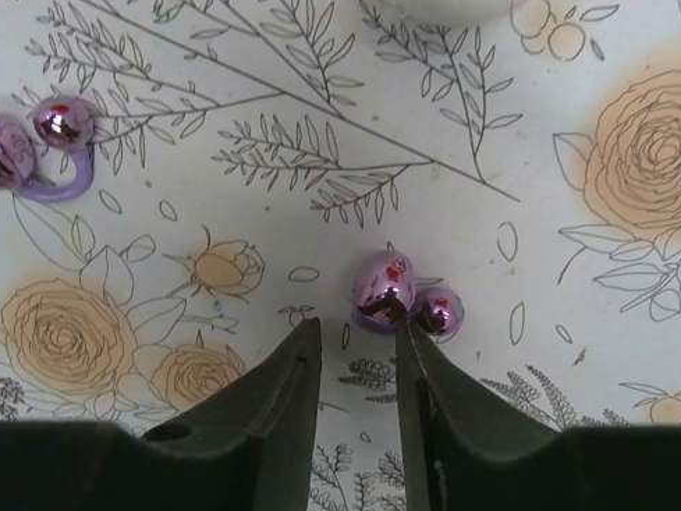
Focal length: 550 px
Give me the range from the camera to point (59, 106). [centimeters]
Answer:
It's roughly 13.0 cm from the lens.
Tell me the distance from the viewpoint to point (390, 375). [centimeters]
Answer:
About 16.0 cm from the camera.
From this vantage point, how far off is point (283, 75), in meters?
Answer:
About 0.132 m from the camera.
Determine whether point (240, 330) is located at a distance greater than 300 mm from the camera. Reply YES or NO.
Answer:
NO
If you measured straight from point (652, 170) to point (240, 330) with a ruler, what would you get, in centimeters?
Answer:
I get 11.7 cm.
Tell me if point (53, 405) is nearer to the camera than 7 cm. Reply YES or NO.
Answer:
NO
